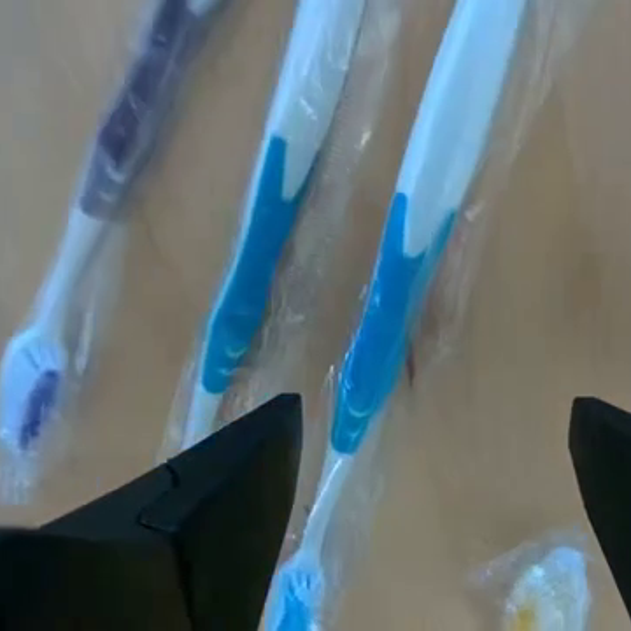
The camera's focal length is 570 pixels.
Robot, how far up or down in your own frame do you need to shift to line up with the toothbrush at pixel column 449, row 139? up 5.1 cm
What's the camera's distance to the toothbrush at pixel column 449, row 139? 10.7 cm
